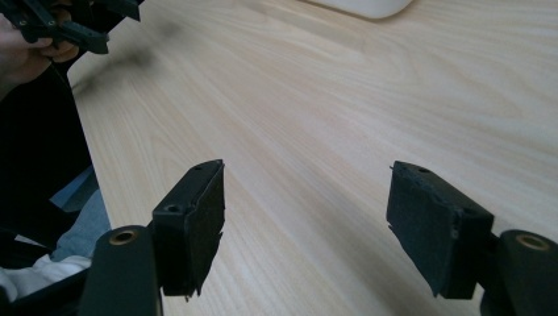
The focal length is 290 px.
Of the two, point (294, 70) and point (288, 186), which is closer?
point (288, 186)

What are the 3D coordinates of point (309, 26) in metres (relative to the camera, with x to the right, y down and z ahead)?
(0.029, -0.120, 0.260)

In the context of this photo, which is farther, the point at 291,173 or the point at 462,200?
the point at 291,173

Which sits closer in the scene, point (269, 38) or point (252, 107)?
point (252, 107)

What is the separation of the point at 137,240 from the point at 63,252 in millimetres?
431

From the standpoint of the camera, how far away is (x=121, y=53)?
0.434 m

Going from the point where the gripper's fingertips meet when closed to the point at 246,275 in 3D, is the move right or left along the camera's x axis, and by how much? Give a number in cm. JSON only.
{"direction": "left", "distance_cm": 2.7}

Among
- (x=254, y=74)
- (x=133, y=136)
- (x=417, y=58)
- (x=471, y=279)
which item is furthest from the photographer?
(x=133, y=136)

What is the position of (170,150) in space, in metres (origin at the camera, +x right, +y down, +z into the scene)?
(-0.097, -0.007, 0.258)

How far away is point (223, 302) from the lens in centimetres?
16.4

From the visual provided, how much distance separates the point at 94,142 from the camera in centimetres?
32.8

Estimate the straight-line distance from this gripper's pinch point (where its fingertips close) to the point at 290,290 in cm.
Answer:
7.3

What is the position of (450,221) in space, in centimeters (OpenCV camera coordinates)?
(4.1, 1.5, 6.8)

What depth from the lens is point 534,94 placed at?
0.483ft

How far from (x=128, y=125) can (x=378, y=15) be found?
0.270m

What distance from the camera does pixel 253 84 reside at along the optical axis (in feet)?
0.830

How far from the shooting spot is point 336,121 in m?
0.194

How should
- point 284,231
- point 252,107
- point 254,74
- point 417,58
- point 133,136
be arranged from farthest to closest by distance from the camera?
point 133,136 → point 254,74 → point 252,107 → point 417,58 → point 284,231

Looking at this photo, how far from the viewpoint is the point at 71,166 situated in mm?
1182

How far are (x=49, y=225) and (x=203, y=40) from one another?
42.4 cm

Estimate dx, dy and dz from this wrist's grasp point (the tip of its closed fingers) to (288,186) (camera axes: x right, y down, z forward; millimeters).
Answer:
(-2, 9, 72)

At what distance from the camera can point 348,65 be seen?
8.48 inches

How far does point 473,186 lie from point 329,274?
83 millimetres

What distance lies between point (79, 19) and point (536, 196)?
477 mm

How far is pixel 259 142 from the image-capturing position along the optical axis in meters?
0.214

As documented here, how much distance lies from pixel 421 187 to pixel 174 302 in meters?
0.165

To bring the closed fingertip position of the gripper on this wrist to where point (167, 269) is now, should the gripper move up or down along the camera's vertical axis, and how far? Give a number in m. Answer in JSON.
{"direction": "down", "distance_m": 0.019}
